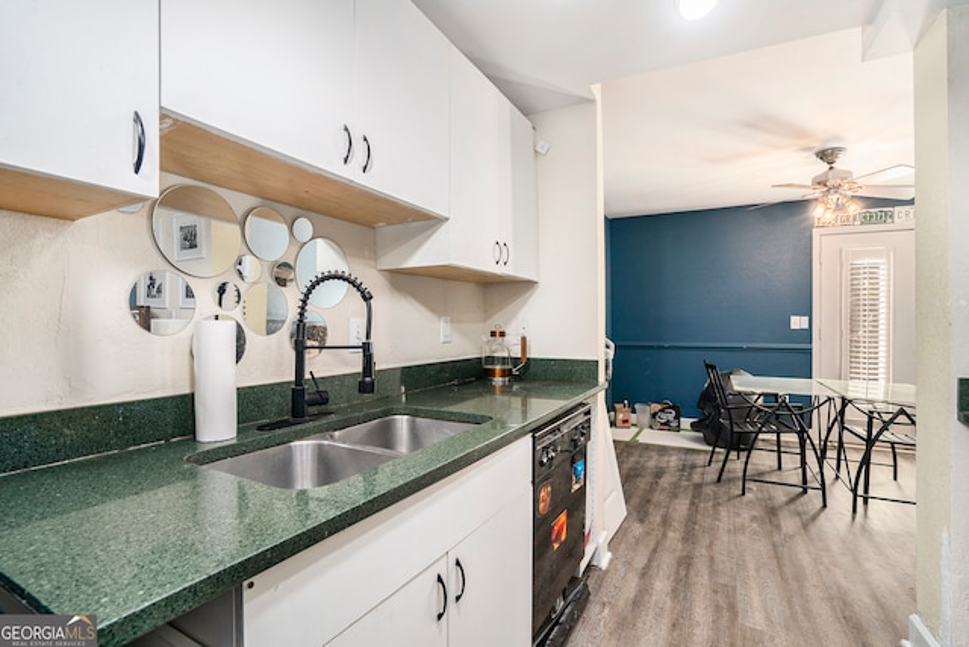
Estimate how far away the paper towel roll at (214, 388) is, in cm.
114.0
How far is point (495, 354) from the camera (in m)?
2.357
